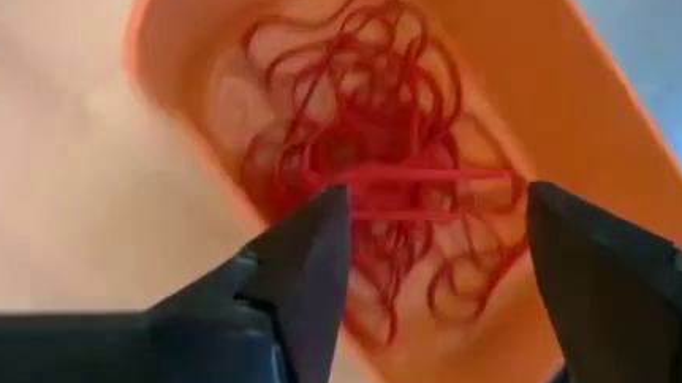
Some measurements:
Is the orange basket at pixel (575,78) right of the gripper or left of it?
right
How far does the TCP still need to travel forward to reach the level of the orange basket at pixel (575,78)? Answer in cm. Roughly is fine. Say it as you would aloud.
twelve centimetres
